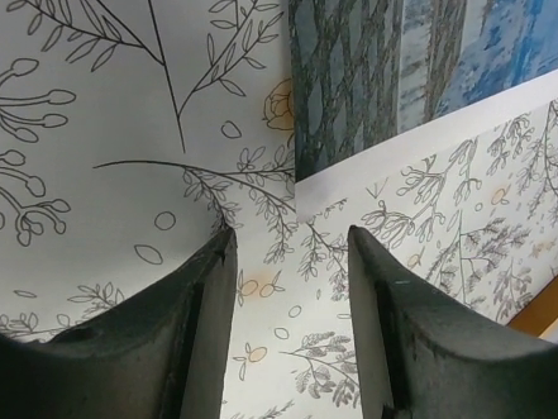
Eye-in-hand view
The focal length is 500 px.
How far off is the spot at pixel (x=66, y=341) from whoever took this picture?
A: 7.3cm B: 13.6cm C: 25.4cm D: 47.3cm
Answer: A
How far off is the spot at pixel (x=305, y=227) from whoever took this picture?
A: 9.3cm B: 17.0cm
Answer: B
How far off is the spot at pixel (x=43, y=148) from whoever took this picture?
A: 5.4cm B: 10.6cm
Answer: B
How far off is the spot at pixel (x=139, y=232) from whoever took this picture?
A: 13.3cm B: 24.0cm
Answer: A
